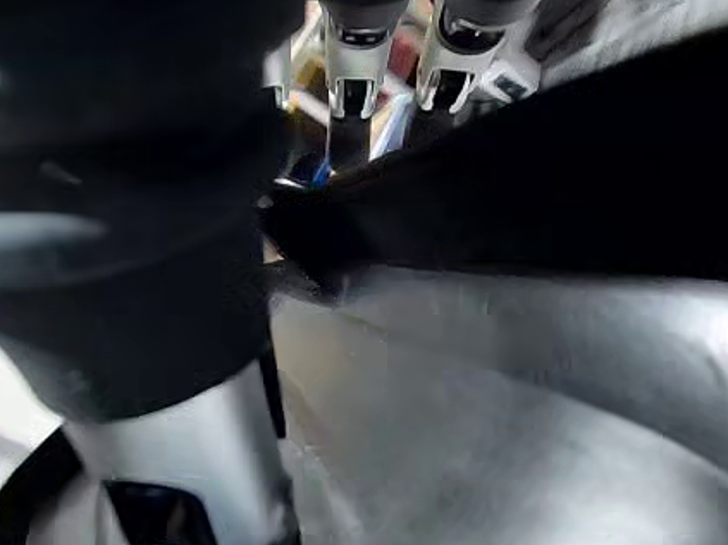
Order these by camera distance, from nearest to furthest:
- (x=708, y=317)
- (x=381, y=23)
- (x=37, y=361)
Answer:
(x=37, y=361)
(x=708, y=317)
(x=381, y=23)

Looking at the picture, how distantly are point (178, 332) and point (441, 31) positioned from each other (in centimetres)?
9.0

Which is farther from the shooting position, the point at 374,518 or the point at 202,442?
the point at 374,518

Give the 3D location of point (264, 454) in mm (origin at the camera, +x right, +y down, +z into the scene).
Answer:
(-16, 29, 81)

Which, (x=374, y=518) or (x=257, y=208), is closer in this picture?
(x=257, y=208)

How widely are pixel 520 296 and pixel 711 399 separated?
0.036 m

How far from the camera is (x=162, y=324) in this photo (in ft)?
0.203

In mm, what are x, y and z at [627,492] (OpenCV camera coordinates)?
(42, 36, 90)

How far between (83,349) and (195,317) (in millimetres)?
14

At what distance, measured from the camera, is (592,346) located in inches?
3.72

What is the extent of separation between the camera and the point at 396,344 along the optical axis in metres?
0.134

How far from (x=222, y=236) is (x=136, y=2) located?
27 mm

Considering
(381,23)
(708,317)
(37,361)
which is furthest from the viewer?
(381,23)

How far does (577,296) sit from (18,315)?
8.9cm

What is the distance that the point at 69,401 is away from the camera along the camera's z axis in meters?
0.064

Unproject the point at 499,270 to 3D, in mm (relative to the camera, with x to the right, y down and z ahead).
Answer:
(28, 0, 112)

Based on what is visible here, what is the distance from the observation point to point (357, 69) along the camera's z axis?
131mm

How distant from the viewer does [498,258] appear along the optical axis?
0.111 metres

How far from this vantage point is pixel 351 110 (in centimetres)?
14.8

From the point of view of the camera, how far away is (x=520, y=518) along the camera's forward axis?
0.106 metres

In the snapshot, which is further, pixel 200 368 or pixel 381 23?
pixel 381 23

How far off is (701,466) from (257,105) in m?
0.082

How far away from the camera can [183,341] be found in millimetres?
64
